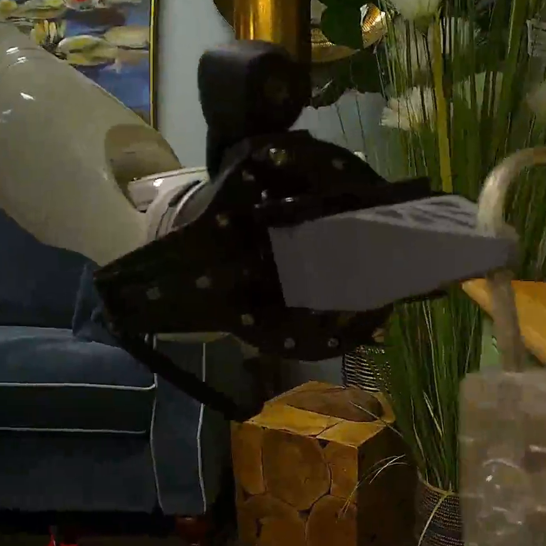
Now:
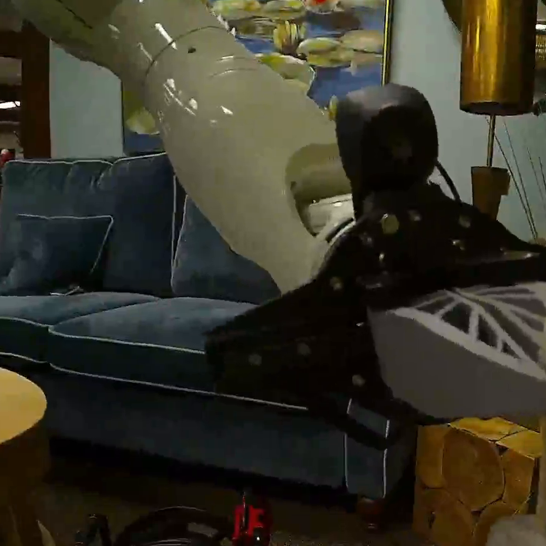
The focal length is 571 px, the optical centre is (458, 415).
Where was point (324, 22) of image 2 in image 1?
[86, 20]
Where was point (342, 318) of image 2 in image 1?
[221, 262]
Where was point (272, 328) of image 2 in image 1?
[154, 272]
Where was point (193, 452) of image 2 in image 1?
out of view
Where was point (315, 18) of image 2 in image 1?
[76, 16]
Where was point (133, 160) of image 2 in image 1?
out of view
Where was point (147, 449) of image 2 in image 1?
out of view
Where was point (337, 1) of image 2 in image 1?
out of view
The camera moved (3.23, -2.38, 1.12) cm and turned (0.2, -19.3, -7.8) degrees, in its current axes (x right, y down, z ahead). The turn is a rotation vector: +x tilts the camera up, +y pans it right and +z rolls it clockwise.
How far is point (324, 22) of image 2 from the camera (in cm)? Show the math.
Same point in image 1: (86, 20)
Lens distortion: too large to triangulate
Depth ≈ 203.6 cm
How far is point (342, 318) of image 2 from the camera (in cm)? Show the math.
Same point in image 1: (221, 262)
Lens distortion: small
Corrected for the turn = (221, 262) rotated by (-0.2, 19.3, 7.8) degrees = (446, 259)
Shift in x = 446 − 342 = 104 px
Pixels from centre = 446 − 458 = -12 px
Depth = (focal length × move right − pixels from centre × move ahead) / shift = (571 × 3.23 − (-12) × 1.12) / 104 = (1844.33 − (-13.44)) / 104 = 1857.77 / 104 = 17.9 cm
